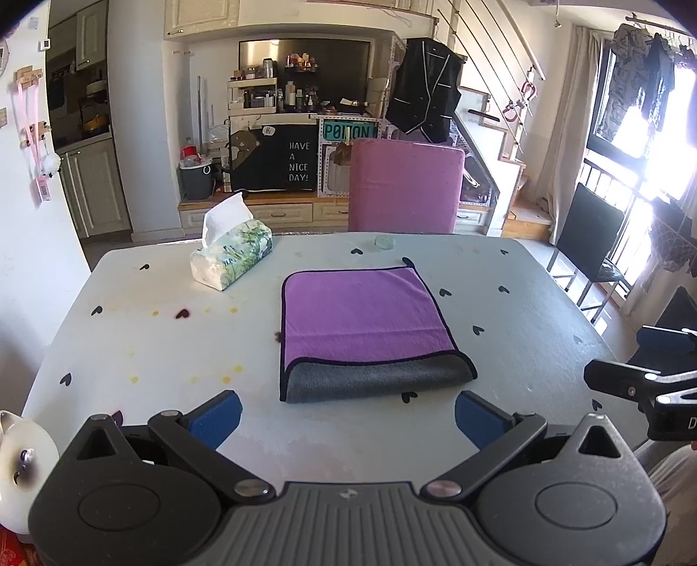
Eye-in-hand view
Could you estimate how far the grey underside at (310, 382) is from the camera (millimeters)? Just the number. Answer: 444
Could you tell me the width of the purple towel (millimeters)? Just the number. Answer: 292
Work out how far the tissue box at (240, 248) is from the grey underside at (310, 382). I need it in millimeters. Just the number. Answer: 325
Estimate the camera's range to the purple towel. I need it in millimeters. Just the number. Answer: 548
